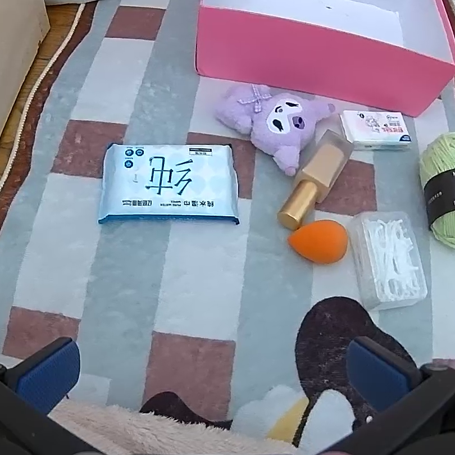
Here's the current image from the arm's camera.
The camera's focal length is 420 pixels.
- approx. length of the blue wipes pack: 11.7cm.
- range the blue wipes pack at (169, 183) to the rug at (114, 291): 10.3cm.
